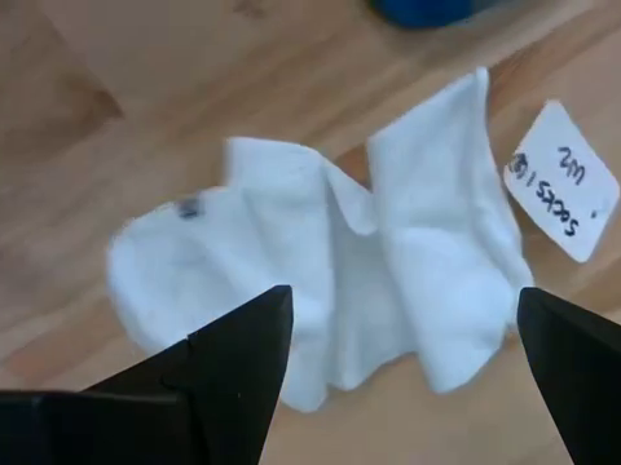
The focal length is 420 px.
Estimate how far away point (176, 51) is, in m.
0.123
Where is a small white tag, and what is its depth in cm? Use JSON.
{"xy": [559, 180], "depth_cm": 15.1}
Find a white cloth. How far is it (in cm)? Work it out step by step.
Pixel: (397, 258)
Edge pixels: (126, 325), (513, 215)
Apparent size = sqrt((513 - 126)^2 + (325 - 215)^2) = 402 px
Real size: about 13.4 cm
Depth = focal length * real size / apparent size = 420 * 13.4 / 402 = 14.0 cm
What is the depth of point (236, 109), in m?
0.133
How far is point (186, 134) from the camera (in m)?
0.133
